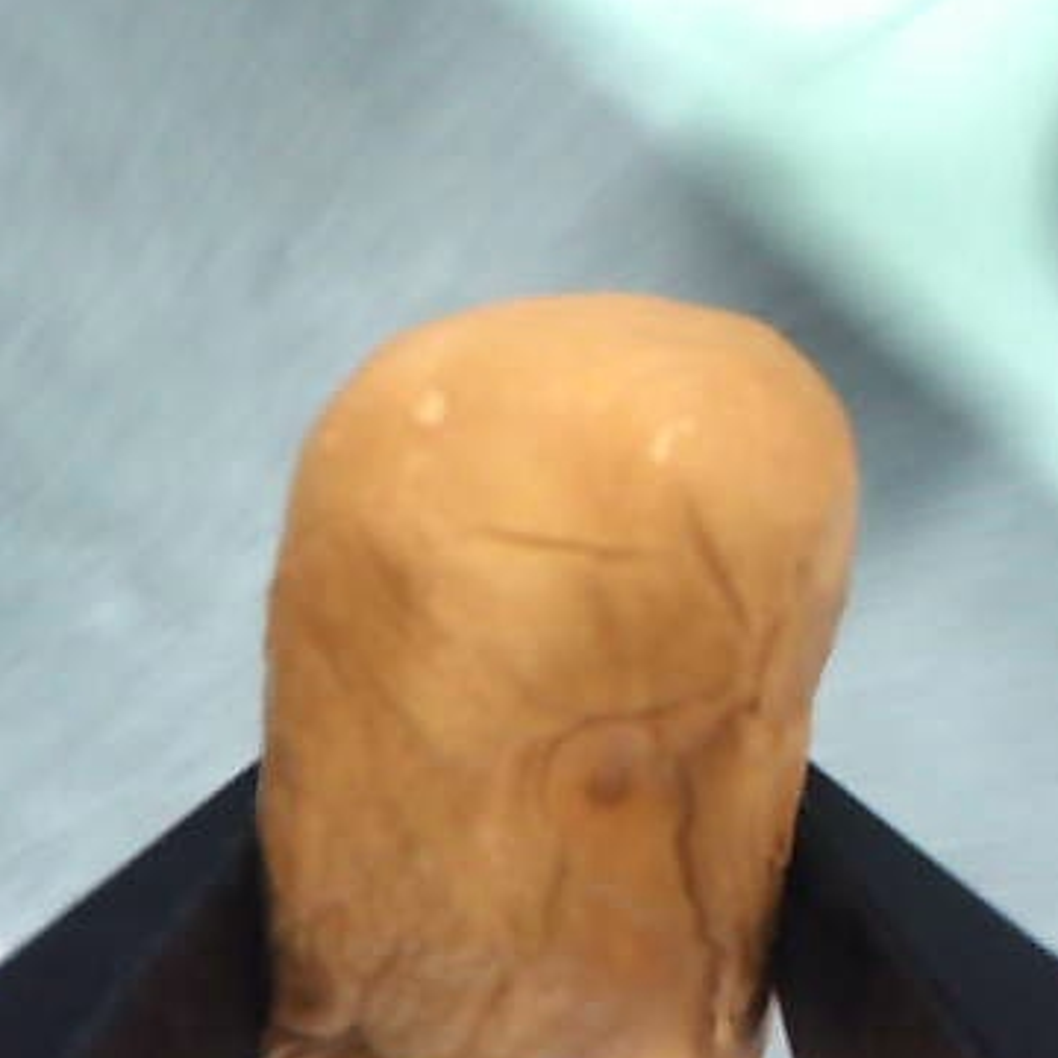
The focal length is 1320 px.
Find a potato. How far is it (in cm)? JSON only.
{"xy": [551, 721], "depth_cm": 9.1}
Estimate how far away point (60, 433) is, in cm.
24.5
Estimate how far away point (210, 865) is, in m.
0.099
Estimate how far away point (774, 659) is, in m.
0.093
